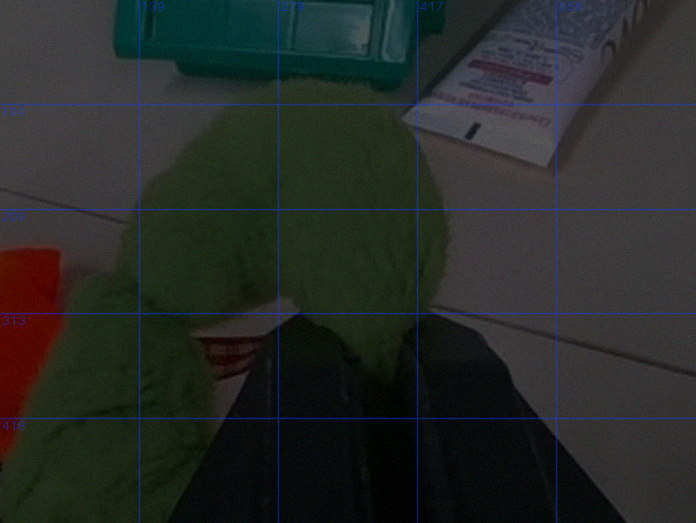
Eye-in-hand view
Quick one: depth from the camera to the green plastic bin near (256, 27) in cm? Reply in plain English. The green plastic bin near (256, 27) sits 33.5 cm from the camera.
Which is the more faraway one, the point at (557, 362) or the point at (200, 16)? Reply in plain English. For the point at (557, 362) versus the point at (200, 16), the deeper object is the point at (200, 16).
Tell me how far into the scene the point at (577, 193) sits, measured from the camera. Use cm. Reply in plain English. The distance between the lens and the point at (577, 193) is 30.1 cm.
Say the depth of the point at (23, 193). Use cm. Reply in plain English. As far as I can tell, the point at (23, 193) is 33.3 cm from the camera.
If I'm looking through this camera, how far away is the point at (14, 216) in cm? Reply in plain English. The range from the camera to the point at (14, 216) is 32.4 cm.
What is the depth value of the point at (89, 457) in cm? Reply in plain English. The depth at the point at (89, 457) is 8.9 cm.
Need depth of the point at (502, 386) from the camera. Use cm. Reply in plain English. The point at (502, 386) sits 7.8 cm from the camera.
